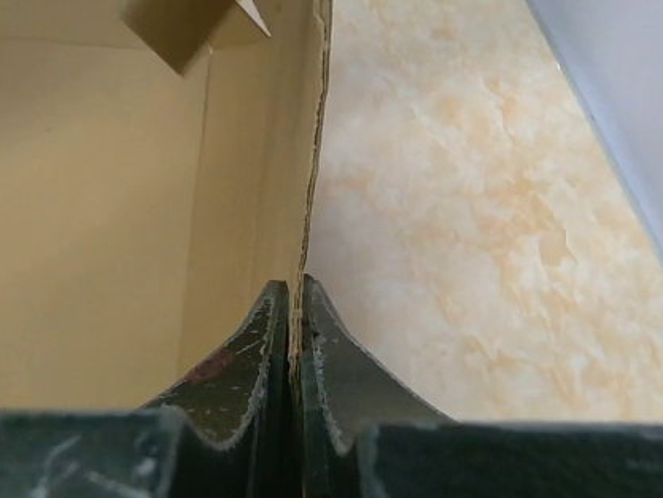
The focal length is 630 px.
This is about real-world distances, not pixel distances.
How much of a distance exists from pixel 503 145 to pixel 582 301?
0.136m

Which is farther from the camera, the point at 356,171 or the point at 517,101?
the point at 517,101

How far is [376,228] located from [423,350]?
9.6 centimetres

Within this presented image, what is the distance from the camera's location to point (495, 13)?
1.776 feet

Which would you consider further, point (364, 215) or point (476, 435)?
point (364, 215)

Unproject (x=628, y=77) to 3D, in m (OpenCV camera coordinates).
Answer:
(0.237, -0.137, 0.493)

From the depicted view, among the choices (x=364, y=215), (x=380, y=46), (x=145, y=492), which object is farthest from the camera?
(x=380, y=46)

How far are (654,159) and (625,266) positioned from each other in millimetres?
88

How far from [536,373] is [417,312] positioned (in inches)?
3.80

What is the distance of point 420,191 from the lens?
48.5cm

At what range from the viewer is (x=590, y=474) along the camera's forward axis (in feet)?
0.109

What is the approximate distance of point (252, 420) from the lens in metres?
0.073

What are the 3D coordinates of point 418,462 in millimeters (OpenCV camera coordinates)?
(5, 11, 33)

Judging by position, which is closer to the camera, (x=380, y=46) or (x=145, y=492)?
(x=145, y=492)

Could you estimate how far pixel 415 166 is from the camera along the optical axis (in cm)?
49.0

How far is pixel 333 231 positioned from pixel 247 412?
0.392 meters

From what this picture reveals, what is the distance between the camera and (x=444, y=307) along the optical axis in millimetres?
464

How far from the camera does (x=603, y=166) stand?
51.6cm

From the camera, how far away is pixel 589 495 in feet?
0.108

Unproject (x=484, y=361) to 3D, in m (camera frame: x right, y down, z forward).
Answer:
(0.109, 0.081, 0.457)

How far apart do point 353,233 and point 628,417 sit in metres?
0.239

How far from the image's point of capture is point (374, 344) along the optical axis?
0.449 m

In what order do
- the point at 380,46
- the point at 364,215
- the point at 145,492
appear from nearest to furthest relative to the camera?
the point at 145,492 < the point at 364,215 < the point at 380,46
